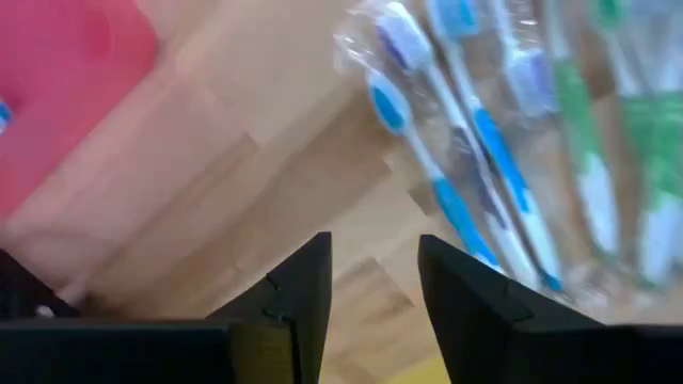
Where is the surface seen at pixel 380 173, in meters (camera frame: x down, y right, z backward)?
(-0.012, 0.020, -0.194)

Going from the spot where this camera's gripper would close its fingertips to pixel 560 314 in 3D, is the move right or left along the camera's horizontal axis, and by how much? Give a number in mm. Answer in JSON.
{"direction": "right", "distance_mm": 28}

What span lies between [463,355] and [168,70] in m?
0.188

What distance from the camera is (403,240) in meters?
0.206

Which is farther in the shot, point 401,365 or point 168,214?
point 401,365

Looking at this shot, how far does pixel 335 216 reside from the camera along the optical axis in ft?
0.665

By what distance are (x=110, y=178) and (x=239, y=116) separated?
8.7 centimetres

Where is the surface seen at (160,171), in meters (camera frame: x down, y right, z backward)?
(-0.014, -0.105, -0.197)

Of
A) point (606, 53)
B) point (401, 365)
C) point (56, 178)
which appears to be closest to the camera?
point (606, 53)

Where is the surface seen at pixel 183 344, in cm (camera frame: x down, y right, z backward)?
(1.5, -1.6, -3.4)

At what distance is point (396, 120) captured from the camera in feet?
0.606

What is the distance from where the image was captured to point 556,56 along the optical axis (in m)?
0.172

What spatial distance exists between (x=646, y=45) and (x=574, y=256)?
0.384 ft

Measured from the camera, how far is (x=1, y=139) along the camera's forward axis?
0.193 m

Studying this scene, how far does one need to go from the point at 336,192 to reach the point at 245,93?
7.3cm

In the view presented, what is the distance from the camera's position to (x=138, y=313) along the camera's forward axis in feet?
0.748

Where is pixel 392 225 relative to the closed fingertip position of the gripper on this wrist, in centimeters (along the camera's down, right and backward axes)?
(-0.1, 1.8, -9.4)

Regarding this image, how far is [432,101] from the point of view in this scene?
181mm

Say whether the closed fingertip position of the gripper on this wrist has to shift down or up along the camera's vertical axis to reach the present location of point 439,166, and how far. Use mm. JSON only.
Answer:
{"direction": "up", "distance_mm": 35}

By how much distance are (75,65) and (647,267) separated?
0.344m

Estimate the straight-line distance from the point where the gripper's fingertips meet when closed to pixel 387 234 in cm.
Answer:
9.7

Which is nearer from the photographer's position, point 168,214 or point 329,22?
point 329,22

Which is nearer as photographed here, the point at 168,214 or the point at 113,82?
the point at 113,82

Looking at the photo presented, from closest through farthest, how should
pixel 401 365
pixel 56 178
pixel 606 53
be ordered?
pixel 606 53
pixel 56 178
pixel 401 365

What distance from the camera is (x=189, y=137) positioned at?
0.626 feet

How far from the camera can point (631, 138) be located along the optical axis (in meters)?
0.183

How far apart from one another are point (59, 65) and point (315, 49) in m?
0.136
